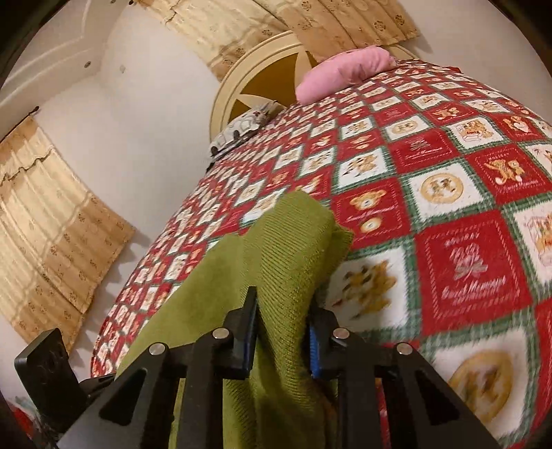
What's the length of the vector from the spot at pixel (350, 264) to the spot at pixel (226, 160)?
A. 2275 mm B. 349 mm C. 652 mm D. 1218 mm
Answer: D.
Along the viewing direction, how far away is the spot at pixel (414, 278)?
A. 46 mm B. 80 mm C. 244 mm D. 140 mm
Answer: D.
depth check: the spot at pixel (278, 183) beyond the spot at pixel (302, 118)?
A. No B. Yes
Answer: A.
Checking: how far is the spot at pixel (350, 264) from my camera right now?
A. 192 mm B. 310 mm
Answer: A.
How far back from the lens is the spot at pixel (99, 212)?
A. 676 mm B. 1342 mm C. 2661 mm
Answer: B.
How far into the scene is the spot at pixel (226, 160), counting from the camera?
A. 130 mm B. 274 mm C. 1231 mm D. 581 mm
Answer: C.
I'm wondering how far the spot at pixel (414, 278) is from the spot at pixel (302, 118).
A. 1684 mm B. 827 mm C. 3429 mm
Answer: B.
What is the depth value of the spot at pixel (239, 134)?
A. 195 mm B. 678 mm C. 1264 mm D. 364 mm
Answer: C.
